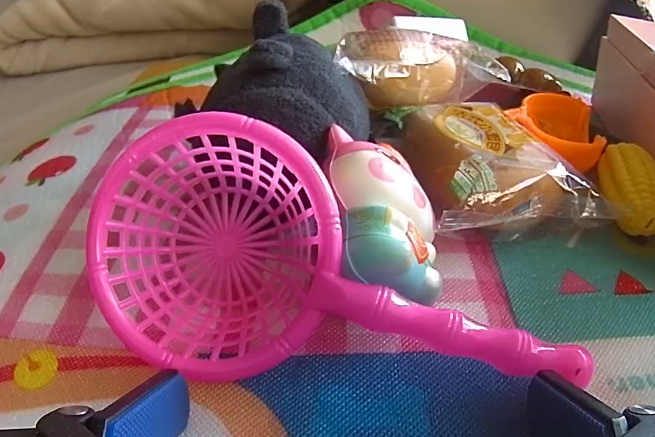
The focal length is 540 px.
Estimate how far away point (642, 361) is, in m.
0.164
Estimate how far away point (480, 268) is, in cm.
20.5
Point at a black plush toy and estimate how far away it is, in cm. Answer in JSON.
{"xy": [288, 80], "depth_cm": 20.0}
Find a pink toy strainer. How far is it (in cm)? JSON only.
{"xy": [212, 227], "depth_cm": 18.0}
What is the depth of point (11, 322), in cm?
17.3
